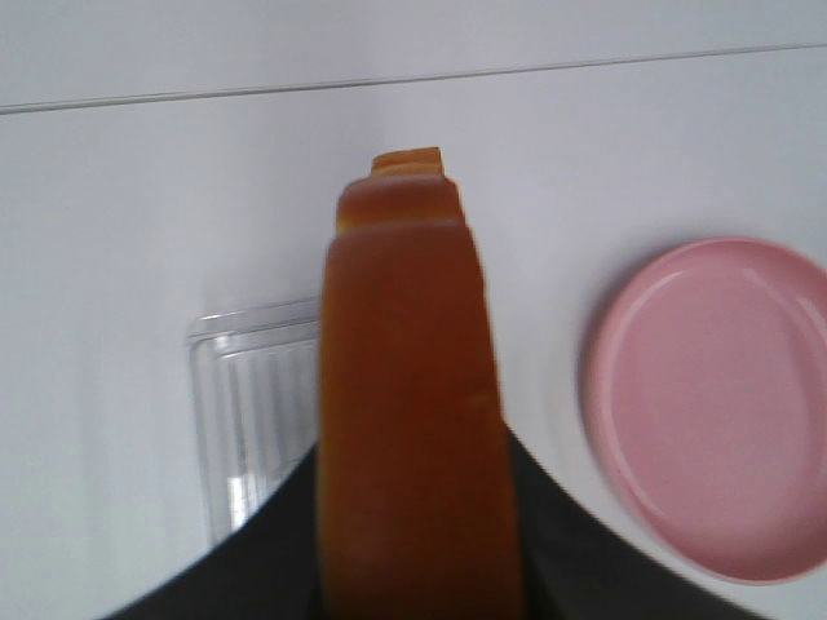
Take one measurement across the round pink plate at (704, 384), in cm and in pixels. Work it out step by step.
True size ≈ 19.3 cm
Edge pixels: (705, 240), (705, 566)
Apparent size = 566 - 240 = 326 px
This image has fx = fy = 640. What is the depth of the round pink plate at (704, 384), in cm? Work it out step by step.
Depth = focal length · true size / apparent size = 640 · 19.3 / 326 = 37.9 cm
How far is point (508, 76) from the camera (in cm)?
43.0
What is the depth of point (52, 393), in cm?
34.9
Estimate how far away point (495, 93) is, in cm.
42.6
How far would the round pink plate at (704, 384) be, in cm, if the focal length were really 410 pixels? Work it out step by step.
Depth = focal length · true size / apparent size = 410 · 19.3 / 326 = 24.3 cm
